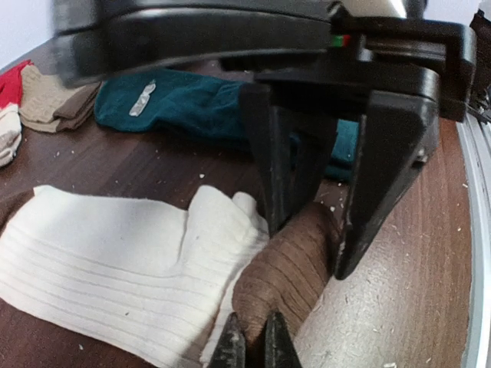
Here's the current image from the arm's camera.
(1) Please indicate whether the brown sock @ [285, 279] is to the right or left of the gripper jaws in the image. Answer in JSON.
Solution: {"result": "right"}
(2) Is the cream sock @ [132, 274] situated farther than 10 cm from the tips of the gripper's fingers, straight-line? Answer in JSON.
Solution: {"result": false}
